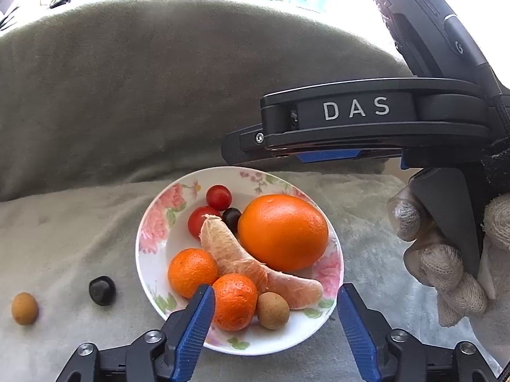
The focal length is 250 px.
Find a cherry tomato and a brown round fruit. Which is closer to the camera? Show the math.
Cherry tomato: pixel (219, 197), depth ≈ 22.0 cm
Brown round fruit: pixel (273, 311), depth ≈ 16.4 cm
Comparison: 16.4 < 22.0
Closer to the camera: brown round fruit
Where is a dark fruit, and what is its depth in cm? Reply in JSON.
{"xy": [231, 217], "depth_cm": 22.3}
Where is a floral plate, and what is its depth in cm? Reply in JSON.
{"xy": [161, 235], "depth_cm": 19.3}
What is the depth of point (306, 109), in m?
0.076
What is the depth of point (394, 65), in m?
0.238
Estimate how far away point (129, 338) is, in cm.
15.2
